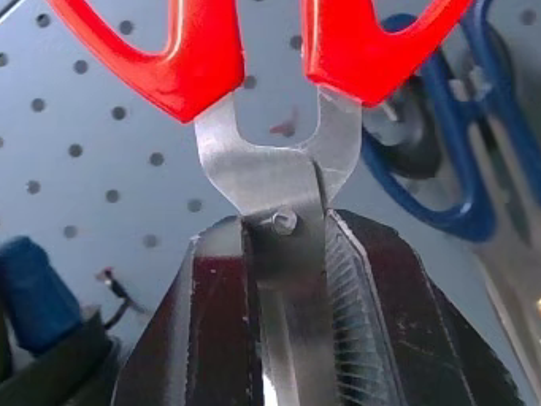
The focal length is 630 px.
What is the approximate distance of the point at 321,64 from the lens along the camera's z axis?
9.9cm

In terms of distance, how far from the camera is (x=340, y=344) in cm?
9.2

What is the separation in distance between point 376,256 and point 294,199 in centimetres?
2.1

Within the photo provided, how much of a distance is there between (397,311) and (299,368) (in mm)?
34

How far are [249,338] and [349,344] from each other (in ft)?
0.068

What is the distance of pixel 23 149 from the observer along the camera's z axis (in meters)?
0.279

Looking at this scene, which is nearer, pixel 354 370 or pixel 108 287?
pixel 354 370

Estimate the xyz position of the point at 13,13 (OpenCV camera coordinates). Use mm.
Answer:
(-115, -85, 270)

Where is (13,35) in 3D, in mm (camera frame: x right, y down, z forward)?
(-116, -75, 271)

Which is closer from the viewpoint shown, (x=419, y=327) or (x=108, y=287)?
(x=419, y=327)

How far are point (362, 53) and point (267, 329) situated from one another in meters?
0.047

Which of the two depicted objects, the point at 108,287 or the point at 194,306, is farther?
the point at 108,287

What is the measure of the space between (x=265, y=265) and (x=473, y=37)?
16.7cm

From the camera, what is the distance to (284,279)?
3.94 inches

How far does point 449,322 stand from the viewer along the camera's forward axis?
0.072 meters

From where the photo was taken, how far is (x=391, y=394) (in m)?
0.066

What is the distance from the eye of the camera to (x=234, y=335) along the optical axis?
0.225 feet

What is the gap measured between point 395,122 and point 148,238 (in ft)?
0.400

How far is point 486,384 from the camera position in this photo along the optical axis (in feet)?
0.217

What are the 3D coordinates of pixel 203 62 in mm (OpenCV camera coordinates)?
(-10, -22, 96)

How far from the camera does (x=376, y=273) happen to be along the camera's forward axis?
0.079m
